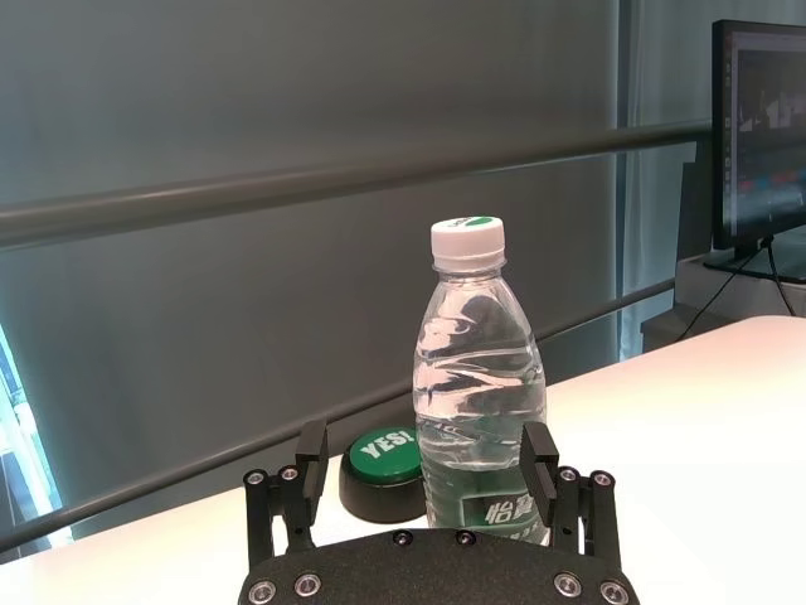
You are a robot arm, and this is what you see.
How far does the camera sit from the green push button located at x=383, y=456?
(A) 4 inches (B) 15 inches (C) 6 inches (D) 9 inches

(B) 15 inches

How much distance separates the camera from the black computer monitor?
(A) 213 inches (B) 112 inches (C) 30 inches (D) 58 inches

(C) 30 inches

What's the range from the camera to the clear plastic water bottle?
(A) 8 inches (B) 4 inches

(A) 8 inches

